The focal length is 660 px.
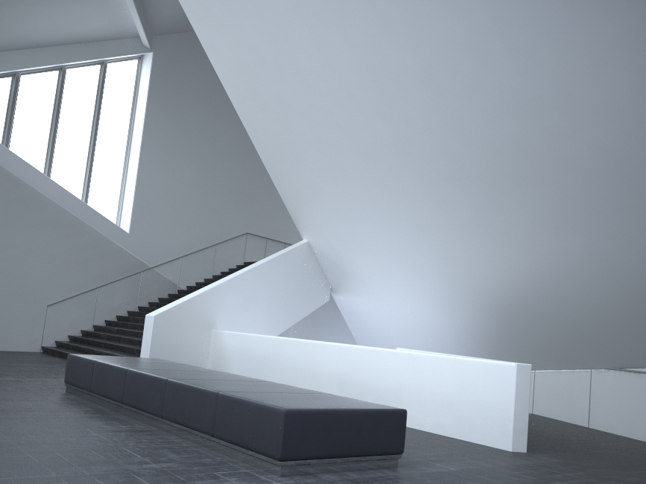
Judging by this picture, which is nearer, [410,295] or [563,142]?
[563,142]

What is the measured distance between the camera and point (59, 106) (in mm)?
19248

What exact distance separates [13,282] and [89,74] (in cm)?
670

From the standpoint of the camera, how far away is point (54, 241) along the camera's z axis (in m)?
18.5

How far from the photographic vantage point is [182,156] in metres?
22.3

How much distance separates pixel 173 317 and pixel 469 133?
279 inches

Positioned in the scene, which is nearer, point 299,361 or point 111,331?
point 299,361

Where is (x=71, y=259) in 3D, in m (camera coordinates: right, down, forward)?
(-7.11, 0.50, 18.97)

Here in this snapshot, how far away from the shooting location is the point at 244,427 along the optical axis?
6.04m

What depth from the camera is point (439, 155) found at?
1072cm

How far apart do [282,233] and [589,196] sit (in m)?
18.4

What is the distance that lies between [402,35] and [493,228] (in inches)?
143

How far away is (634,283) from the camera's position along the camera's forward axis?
30.7 feet

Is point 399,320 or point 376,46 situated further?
point 399,320

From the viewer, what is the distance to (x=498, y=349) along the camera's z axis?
557 inches

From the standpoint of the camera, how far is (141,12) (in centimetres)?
1930

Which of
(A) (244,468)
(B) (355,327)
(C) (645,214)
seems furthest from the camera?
(B) (355,327)

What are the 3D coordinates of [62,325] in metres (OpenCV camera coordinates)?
(-7.30, 2.33, 18.71)

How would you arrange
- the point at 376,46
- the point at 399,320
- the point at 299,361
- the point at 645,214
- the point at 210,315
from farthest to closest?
the point at 399,320
the point at 210,315
the point at 299,361
the point at 376,46
the point at 645,214

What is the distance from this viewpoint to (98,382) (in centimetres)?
896

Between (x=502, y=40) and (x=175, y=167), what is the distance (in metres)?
15.7

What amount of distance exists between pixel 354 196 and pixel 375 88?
373 centimetres

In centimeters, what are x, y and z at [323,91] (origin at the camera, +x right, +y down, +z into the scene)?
(0, -272, 1205)
